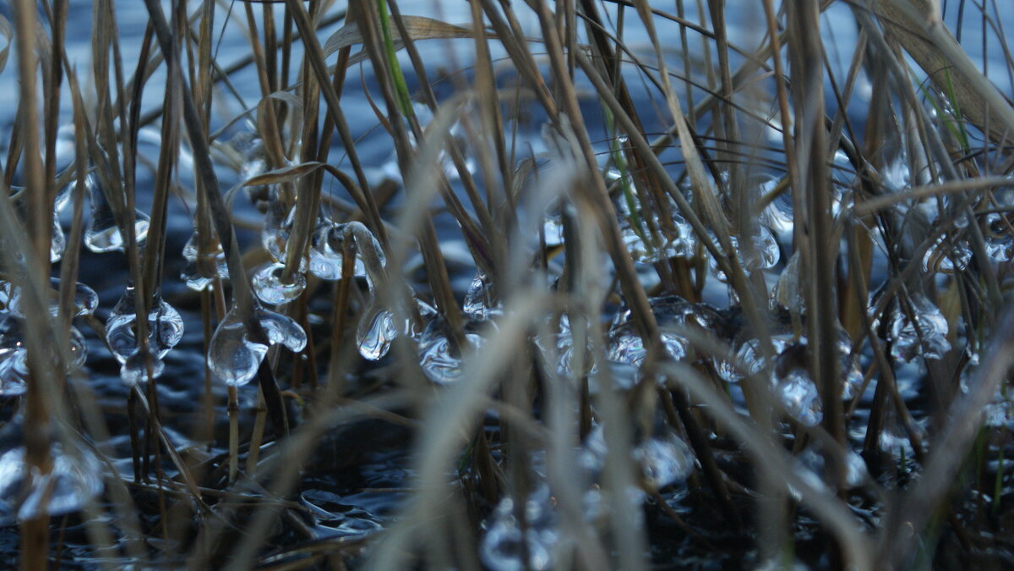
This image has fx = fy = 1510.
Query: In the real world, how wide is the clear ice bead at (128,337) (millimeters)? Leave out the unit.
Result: 25
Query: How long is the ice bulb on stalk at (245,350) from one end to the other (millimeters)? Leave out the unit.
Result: 32
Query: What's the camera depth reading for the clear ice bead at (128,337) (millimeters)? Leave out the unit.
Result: 524
